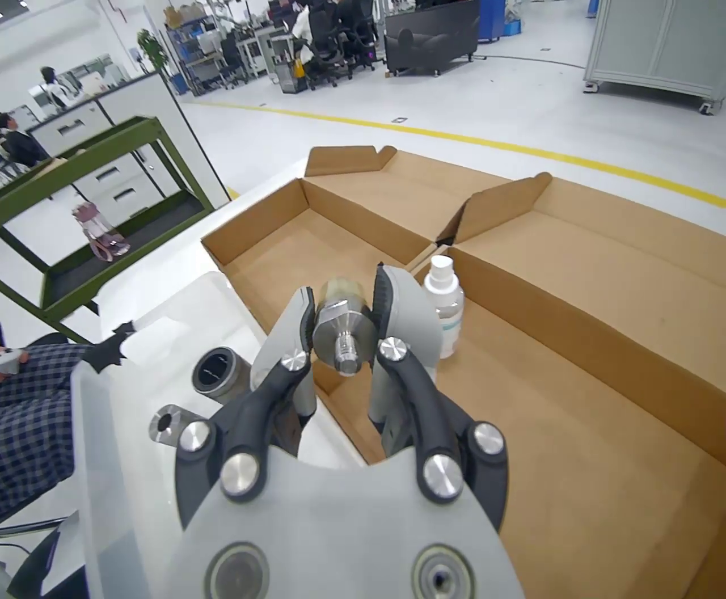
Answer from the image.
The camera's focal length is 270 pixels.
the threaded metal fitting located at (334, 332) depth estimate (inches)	4.2
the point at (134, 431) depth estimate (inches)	13.0
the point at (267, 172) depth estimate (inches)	88.5
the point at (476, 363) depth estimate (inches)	11.1
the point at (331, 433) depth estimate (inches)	10.9
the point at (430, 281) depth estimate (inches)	8.5
